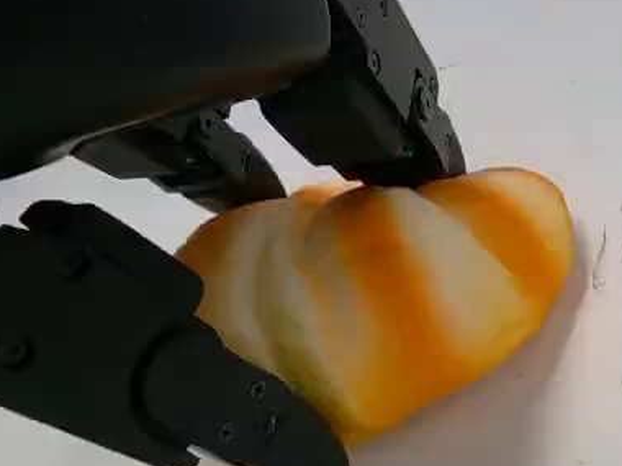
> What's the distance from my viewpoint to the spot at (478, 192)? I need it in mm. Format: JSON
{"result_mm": 139}
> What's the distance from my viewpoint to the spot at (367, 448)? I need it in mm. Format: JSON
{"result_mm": 146}
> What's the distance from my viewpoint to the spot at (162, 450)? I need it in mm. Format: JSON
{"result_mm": 93}
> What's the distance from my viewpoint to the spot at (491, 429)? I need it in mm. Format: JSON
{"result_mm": 132}
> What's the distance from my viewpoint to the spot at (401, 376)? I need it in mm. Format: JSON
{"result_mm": 127}
